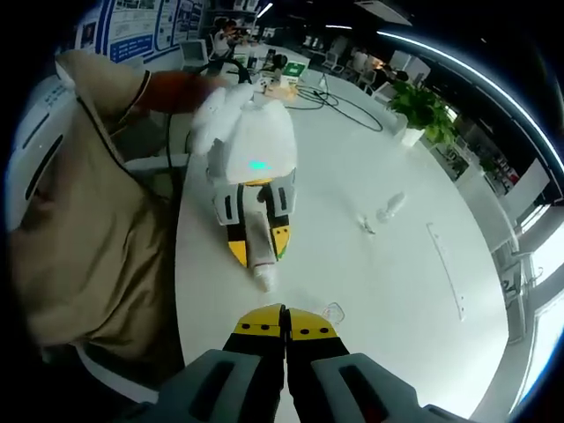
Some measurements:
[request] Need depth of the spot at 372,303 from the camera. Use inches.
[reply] 10.0 inches
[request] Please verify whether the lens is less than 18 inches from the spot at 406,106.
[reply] no
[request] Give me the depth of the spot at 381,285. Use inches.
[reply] 10.9 inches
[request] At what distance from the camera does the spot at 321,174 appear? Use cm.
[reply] 39.5 centimetres
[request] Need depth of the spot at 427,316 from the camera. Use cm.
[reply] 26.0 centimetres
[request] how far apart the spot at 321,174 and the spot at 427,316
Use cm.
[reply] 38.5 centimetres
